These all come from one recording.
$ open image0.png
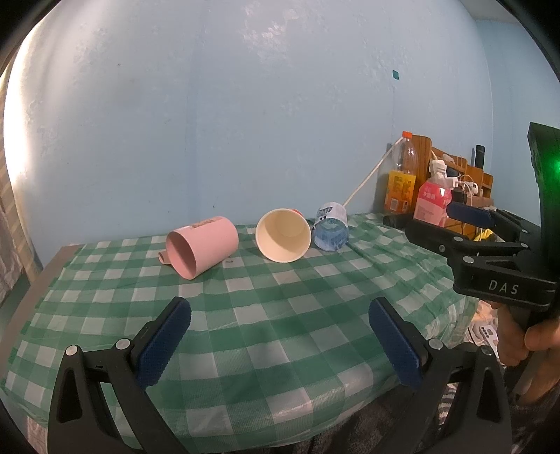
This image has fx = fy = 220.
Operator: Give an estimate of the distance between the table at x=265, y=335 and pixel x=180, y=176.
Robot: about 34.2 centimeters
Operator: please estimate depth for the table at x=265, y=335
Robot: about 20.8 centimeters
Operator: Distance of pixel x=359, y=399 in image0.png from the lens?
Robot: about 15.2 centimeters
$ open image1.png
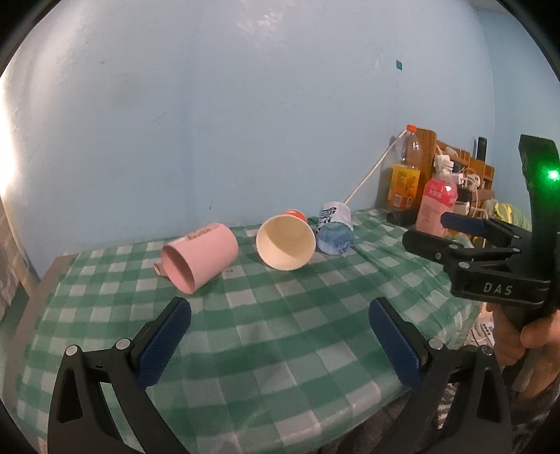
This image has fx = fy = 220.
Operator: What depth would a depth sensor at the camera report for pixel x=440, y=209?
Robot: about 38.0 centimeters
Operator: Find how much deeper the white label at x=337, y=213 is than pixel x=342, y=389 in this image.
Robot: about 21.0 centimeters
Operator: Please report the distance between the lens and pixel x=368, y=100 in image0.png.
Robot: about 46.7 centimeters
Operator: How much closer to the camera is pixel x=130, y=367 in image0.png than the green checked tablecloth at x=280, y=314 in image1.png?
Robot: 19.6 centimeters
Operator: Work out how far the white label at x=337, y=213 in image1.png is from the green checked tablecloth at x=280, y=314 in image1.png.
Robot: about 20.7 centimeters
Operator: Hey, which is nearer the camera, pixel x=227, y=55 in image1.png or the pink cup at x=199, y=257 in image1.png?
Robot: the pink cup at x=199, y=257 in image1.png
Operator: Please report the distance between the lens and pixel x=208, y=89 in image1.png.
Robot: about 31.0 centimeters
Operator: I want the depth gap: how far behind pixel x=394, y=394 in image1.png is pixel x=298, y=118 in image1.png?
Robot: about 25.5 centimeters
